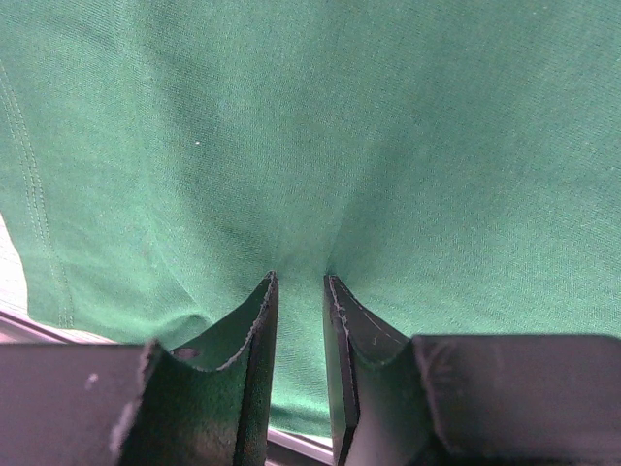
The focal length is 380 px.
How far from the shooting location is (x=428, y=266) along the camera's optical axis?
0.135 meters

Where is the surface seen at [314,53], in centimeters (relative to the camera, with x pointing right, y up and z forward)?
(0.1, 5.3, 11.2)

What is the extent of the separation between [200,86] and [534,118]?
102 millimetres

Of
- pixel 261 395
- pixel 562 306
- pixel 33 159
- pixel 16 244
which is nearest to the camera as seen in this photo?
pixel 261 395

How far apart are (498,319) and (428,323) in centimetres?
2.5

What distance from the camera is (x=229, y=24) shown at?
113mm

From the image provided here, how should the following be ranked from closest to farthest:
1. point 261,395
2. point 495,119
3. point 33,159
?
point 261,395
point 495,119
point 33,159

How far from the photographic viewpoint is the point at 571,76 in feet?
0.321

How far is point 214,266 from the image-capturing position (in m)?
0.157

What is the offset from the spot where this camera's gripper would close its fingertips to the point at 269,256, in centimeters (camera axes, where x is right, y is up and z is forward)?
(-1.3, 1.0, 0.2)

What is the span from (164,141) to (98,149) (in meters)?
0.033

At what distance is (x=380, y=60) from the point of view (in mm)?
108

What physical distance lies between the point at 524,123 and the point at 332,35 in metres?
0.059

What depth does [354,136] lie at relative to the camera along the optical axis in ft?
0.392

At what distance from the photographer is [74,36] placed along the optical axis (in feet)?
0.417

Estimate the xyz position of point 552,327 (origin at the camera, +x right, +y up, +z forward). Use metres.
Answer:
(0.086, -0.033, 0.135)

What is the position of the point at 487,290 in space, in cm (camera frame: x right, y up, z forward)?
(6.2, -2.0, 13.4)

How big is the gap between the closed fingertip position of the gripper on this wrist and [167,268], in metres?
0.065

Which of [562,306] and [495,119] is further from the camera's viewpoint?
[562,306]

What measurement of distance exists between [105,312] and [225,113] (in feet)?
0.431

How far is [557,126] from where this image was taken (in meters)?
0.104

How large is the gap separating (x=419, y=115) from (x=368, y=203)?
3.3 centimetres

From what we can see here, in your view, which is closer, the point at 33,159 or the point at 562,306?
the point at 562,306

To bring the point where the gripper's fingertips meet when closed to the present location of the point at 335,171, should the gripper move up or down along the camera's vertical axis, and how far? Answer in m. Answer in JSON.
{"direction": "up", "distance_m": 0.039}

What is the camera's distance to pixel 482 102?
0.347ft

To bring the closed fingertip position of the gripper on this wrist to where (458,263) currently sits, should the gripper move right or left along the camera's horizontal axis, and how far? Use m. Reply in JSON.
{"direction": "right", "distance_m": 0.054}

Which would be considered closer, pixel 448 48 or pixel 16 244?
pixel 448 48
